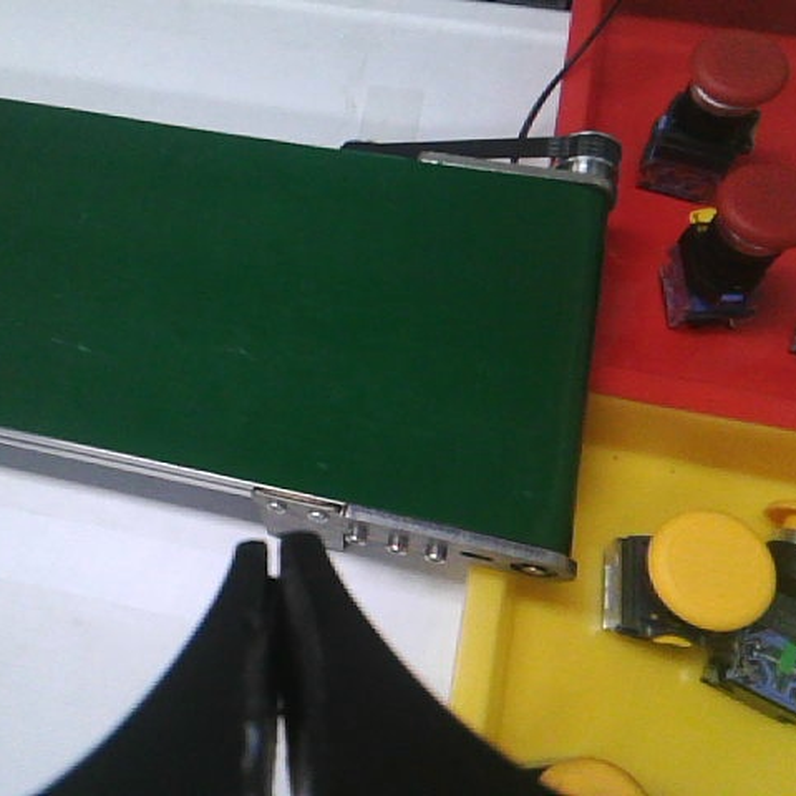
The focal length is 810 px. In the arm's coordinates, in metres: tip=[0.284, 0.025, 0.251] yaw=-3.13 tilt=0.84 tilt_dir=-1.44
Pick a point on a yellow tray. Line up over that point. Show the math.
Yellow tray: pixel (551, 687)
Where the gripper would land: (355, 707)
Offset right in the image ≈ 0.072 m
Offset up in the image ≈ 0.010 m
Image right, in the arm's axes = (cos(yaw), sin(yaw)) = (cos(-3.13), sin(-3.13)) = (-1.000, -0.012)
Image up, in the arm's axes = (-sin(yaw), cos(yaw)) = (0.012, -1.000)
Move = offset right × image right + offset up × image up = 0.072 × (-1.000, -0.012) + 0.010 × (0.012, -1.000) = (-0.072, -0.011) m
New position = tip + move = (0.284, 0.025) + (-0.072, -0.011) = (0.212, 0.014) m
Distance to move = √((-0.072)² + (-0.011)²) = 0.073 m
Already lined up (within 0.02 m)? 0.073 ≥ 0.02, so no
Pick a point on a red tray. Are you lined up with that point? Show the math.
Red tray: pixel (743, 373)
Where the gripper would land: (355, 707)
Offset right in the image ≈ 0.176 m
Offset up in the image ≈ 0.136 m
Image right, in the arm's axes = (cos(yaw), sin(yaw)) = (cos(-3.13), sin(-3.13)) = (-1.000, -0.012)
Image up, in the arm's axes = (-sin(yaw), cos(yaw)) = (0.012, -1.000)
Move = offset right × image right + offset up × image up = 0.176 × (-1.000, -0.012) + 0.136 × (0.012, -1.000) = (-0.174, -0.138) m
New position = tip + move = (0.284, 0.025) + (-0.174, -0.138) = (0.110, -0.113) m
Distance to move = √((-0.174)² + (-0.138)²) = 0.222 m
Lined up (within 0.02 m)? 0.222 ≥ 0.02, so no
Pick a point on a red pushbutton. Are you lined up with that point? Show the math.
Red pushbutton: pixel (762, 199)
Where the gripper would land: (355, 707)
Offset right in the image ≈ 0.162 m
Offset up in the image ≈ 0.167 m
Image right, in the arm's axes = (cos(yaw), sin(yaw)) = (cos(-3.13), sin(-3.13)) = (-1.000, -0.012)
Image up, in the arm's axes = (-sin(yaw), cos(yaw)) = (0.012, -1.000)
Move = offset right × image right + offset up × image up = 0.162 × (-1.000, -0.012) + 0.167 × (0.012, -1.000) = (-0.160, -0.169) m
New position = tip + move = (0.284, 0.025) + (-0.160, -0.169) = (0.124, -0.144) m
Distance to move = √((-0.160)² + (-0.169)²) = 0.233 m
Lined up (within 0.02 m)? 0.233 ≥ 0.02, so no
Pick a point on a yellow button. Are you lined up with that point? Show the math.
Yellow button: pixel (710, 564)
Where the gripper would land: (355, 707)
Offset right in the image ≈ 0.114 m
Offset up in the image ≈ 0.037 m
Image right, in the arm's axes = (cos(yaw), sin(yaw)) = (cos(-3.13), sin(-3.13)) = (-1.000, -0.012)
Image up, in the arm's axes = (-sin(yaw), cos(yaw)) = (0.012, -1.000)
Move = offset right × image right + offset up × image up = 0.114 × (-1.000, -0.012) + 0.037 × (0.012, -1.000) = (-0.114, -0.038) m
New position = tip + move = (0.284, 0.025) + (-0.114, -0.038) = (0.170, -0.013) m
Distance to move = √((-0.114)² + (-0.038)²) = 0.120 m
Lined up (within 0.02 m)? 0.120 ≥ 0.02, so no
